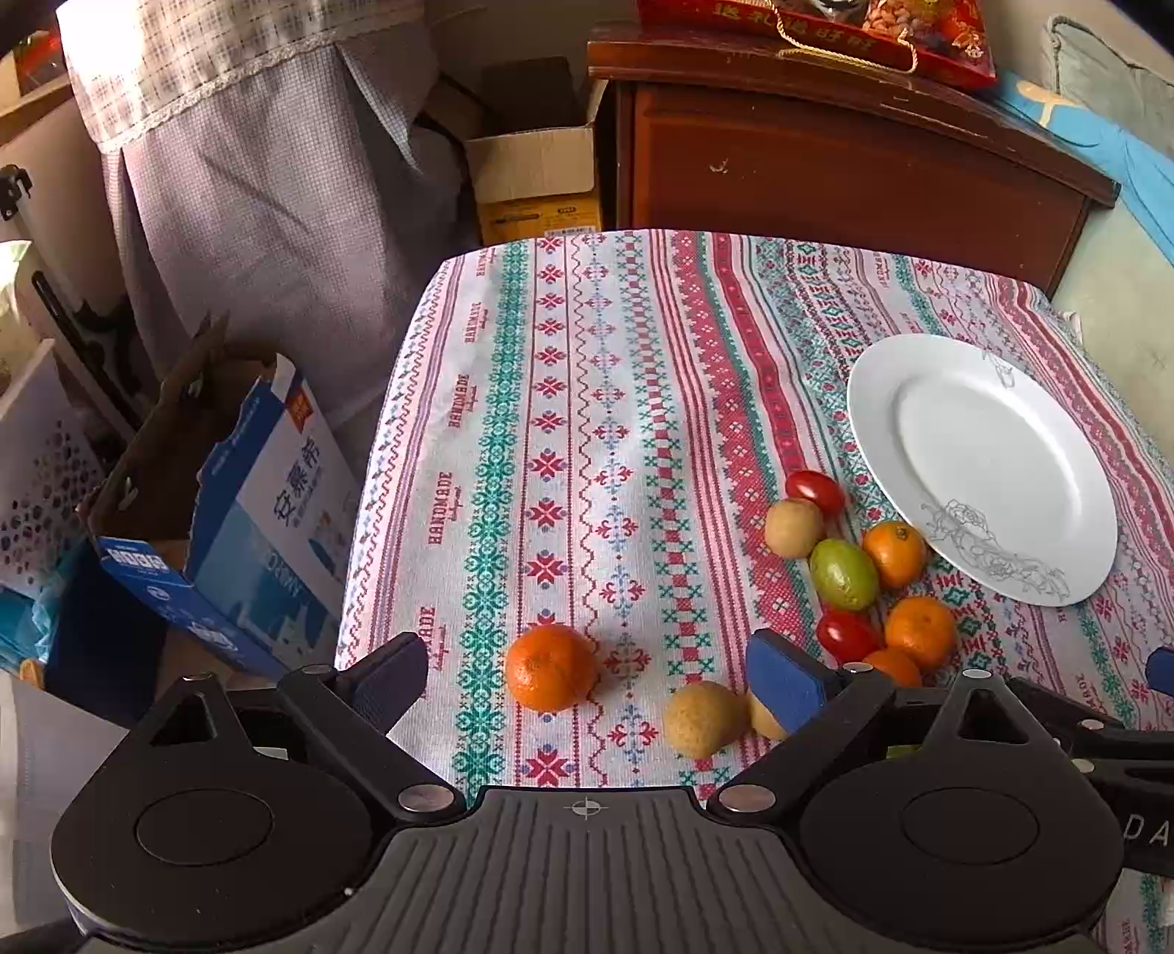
If one arm comes in from the left edge of the photo and another from the right, which arm is farther from the white plate at 976,455, right or left?
a: right
b: left
b

Would the horizontal pixel coordinate of the centre be smaller than that of the white plate at 976,455?
a: no
b: yes
b

